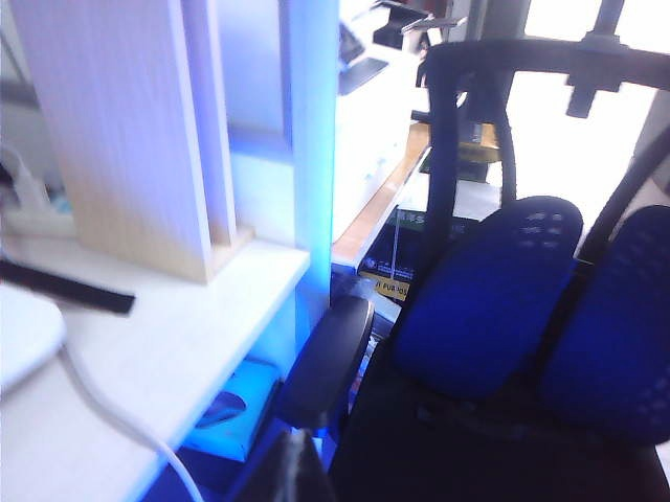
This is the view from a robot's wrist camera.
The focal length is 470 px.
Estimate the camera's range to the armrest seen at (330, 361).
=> 629 mm
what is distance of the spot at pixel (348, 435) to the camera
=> 734 mm
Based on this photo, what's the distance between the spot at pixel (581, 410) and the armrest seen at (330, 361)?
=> 426 mm
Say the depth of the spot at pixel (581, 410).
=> 755 mm
